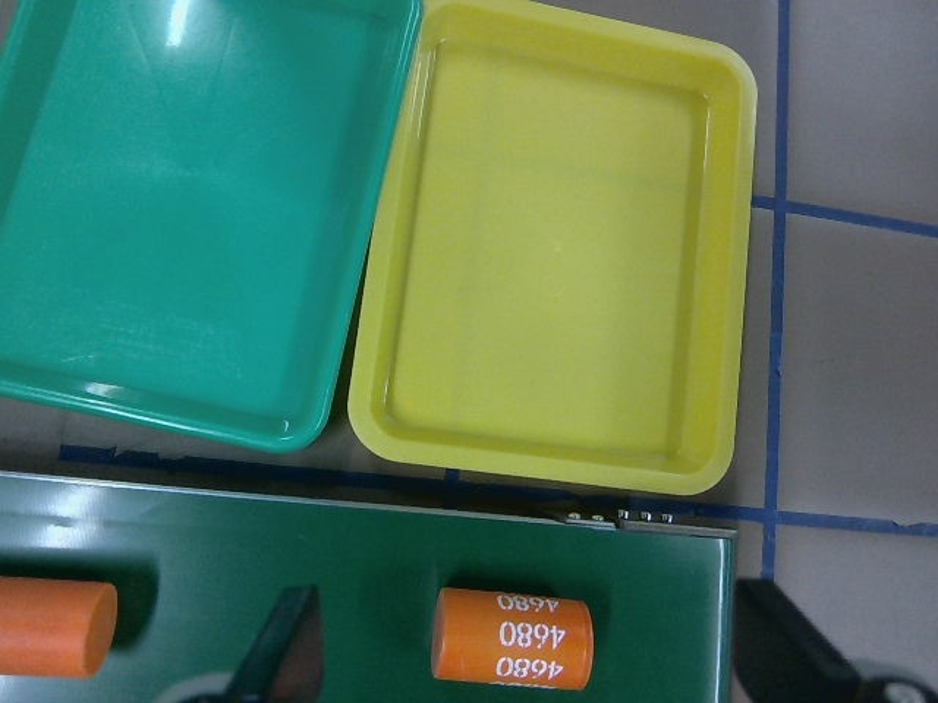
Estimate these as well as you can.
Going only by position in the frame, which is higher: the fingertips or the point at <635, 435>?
the point at <635, 435>
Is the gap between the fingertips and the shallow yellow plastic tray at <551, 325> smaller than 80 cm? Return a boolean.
true
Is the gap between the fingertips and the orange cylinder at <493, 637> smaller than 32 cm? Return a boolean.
true
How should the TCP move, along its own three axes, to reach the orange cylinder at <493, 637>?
0.1 cm to the left, 11.2 cm down and 18.3 cm forward
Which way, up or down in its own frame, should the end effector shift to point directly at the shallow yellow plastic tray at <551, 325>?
up
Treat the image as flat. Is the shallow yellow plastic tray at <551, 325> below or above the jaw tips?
above
